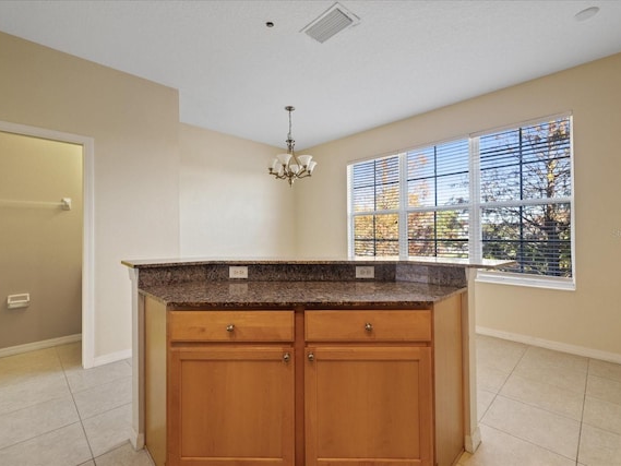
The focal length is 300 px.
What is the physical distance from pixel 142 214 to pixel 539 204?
422 centimetres

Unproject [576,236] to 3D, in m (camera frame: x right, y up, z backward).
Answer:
(2.62, -0.03, -3.04)

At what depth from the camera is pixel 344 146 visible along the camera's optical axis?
17.1 ft

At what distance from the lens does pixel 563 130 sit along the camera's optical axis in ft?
10.3

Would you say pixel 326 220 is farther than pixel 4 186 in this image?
Yes

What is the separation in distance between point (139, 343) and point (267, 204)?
163 inches

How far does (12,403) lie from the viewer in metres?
2.12

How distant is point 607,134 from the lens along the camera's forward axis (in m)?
2.85

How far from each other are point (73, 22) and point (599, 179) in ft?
15.5

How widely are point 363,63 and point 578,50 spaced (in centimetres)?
189

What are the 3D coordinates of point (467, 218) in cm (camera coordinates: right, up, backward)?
(197, 18, -384)

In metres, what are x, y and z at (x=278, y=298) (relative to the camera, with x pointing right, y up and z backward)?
(-0.15, -0.30, -1.39)

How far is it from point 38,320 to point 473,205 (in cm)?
514

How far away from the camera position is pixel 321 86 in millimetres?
3408

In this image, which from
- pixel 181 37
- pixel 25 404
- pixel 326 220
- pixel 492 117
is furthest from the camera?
pixel 326 220

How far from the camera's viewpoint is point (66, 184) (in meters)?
3.46

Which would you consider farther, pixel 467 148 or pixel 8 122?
pixel 467 148

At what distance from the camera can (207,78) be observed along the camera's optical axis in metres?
3.18

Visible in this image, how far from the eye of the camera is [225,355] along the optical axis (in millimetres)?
1329

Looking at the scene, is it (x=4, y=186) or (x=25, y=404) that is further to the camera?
(x=4, y=186)

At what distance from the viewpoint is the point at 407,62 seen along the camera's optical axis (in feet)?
9.68

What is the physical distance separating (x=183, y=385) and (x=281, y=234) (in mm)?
4526

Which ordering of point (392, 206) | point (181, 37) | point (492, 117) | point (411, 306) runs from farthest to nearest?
point (392, 206) → point (492, 117) → point (181, 37) → point (411, 306)
